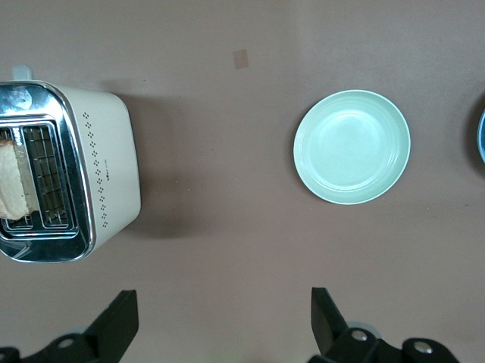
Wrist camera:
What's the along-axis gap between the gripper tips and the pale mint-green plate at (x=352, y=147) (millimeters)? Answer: Close to 368 mm.
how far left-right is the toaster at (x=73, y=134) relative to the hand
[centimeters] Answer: Approximately 21.1 cm left.
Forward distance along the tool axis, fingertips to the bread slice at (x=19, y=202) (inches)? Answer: 8.7 in ahead.
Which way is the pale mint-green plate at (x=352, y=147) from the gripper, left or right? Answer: That's right.
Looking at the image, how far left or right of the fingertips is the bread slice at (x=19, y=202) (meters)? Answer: 0.288 m left to line up with the bread slice at (x=19, y=202).
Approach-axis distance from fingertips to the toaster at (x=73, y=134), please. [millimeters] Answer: 220 mm from the fingertips.
